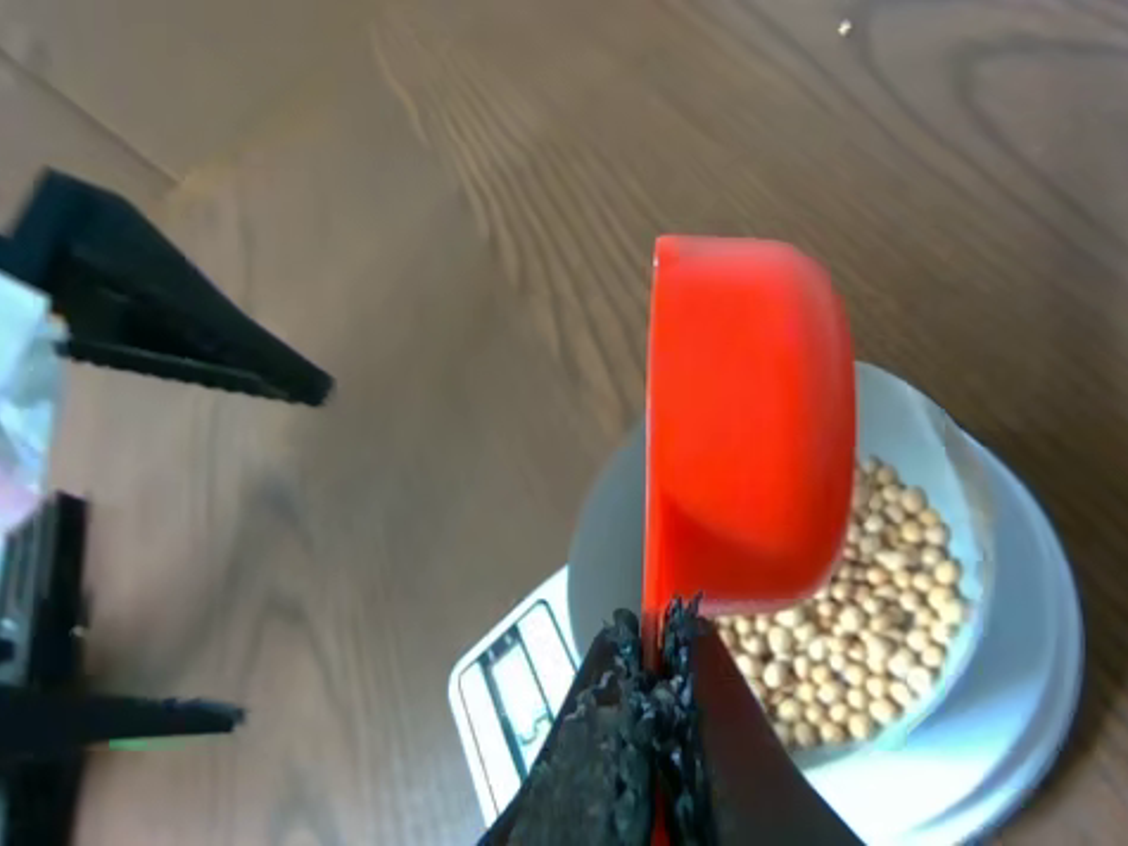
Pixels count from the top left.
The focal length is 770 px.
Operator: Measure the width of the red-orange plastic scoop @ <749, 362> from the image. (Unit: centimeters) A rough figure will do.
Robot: Just about 3cm.
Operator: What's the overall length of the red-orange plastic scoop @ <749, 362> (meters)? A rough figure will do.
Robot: About 0.06m.
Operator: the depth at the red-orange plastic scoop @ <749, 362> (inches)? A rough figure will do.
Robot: Somewhere near 4in.
